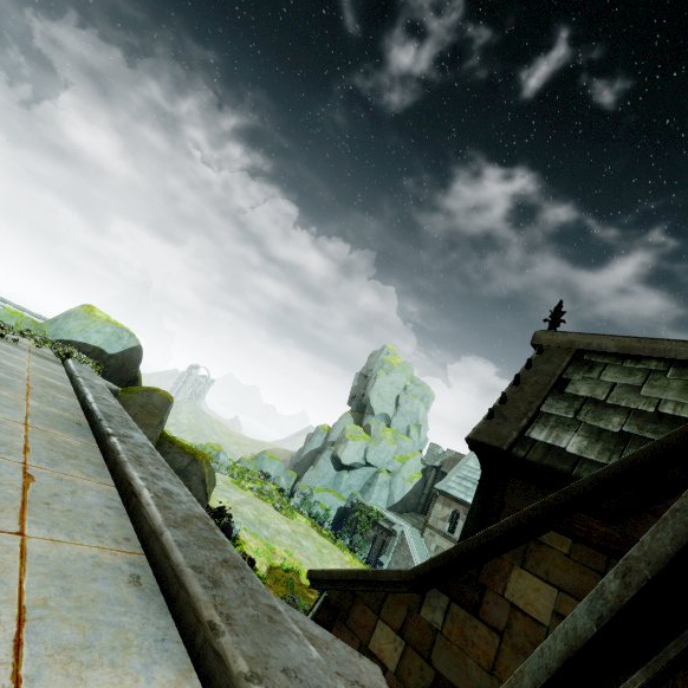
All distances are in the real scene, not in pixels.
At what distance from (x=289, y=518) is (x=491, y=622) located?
24795 millimetres

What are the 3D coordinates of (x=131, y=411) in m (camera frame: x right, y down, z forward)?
(-7.62, 2.47, 13.95)

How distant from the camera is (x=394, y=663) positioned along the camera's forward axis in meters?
5.46

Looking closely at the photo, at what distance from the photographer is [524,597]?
482cm

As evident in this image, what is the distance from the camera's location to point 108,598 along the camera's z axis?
2245mm

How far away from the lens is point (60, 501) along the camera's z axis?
3.09m

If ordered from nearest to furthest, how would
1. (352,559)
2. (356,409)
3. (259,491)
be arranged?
(352,559) < (259,491) < (356,409)

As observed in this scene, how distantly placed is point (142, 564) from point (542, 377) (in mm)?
7141

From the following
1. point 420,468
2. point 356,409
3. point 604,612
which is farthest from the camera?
point 356,409

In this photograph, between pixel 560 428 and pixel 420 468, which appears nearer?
pixel 560 428

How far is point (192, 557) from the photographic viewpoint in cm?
266

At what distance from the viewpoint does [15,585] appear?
202 cm

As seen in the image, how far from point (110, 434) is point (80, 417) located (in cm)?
160

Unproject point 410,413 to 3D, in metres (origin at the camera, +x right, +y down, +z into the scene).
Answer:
(7.46, 7.70, 41.60)

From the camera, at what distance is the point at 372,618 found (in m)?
5.98

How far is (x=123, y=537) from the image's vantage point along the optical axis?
301 cm

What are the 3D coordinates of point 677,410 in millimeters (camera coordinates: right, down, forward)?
(5204, 1050, 5727)

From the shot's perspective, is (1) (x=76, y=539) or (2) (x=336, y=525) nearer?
(1) (x=76, y=539)

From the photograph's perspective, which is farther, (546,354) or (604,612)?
(546,354)

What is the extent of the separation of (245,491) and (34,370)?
75.5 ft

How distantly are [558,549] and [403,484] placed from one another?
3379cm

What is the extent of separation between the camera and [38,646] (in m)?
1.73

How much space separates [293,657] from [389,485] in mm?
37085
